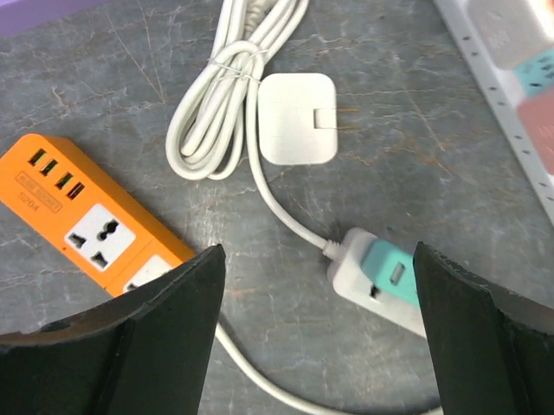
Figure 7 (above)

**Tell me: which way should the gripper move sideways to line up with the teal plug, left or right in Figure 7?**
right

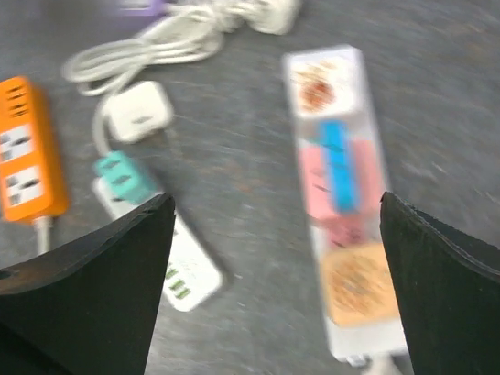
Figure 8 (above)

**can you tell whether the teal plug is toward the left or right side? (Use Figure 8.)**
left

